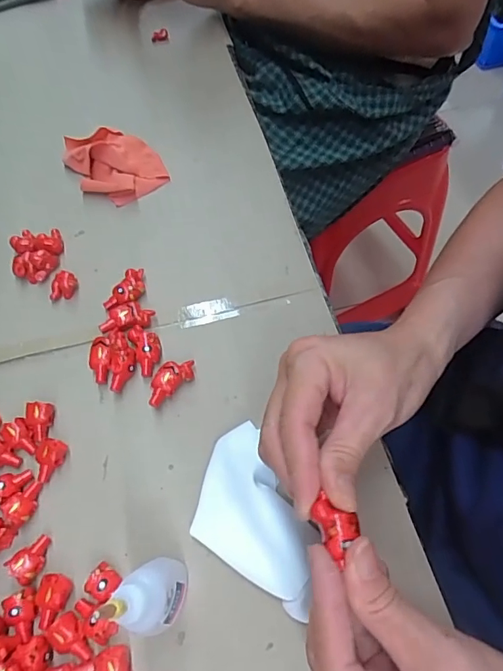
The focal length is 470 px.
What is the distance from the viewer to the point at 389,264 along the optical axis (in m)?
1.233

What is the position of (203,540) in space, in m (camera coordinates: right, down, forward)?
(-0.027, 0.117, 0.270)

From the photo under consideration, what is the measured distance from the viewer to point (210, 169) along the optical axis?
0.411 metres

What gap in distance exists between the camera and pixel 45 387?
0.322m

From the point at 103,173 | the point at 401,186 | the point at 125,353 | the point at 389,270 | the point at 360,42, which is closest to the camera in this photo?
the point at 125,353

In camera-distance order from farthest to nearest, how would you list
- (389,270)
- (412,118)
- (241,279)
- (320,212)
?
(389,270) → (320,212) → (412,118) → (241,279)

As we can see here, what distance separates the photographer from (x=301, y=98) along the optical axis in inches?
20.91

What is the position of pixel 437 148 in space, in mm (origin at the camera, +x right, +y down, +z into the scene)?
(285, -287, 727)

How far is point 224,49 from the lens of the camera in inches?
19.59

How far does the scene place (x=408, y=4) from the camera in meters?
0.448

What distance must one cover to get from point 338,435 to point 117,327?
0.180m

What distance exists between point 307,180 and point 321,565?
51.2 cm

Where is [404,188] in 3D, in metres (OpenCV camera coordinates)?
(0.247, -0.237, 0.762)

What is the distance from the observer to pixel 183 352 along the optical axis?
1.095 ft

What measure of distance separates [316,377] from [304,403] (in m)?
0.015

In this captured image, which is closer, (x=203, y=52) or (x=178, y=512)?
(x=178, y=512)

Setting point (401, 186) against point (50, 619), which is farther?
point (401, 186)

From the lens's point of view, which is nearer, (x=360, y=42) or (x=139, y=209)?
(x=139, y=209)

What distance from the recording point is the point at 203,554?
26.8 centimetres

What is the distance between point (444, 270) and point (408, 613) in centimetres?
21.2

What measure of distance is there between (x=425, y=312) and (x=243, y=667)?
0.217 meters

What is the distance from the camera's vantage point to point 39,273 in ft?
1.180

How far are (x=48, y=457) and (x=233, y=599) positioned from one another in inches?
5.43
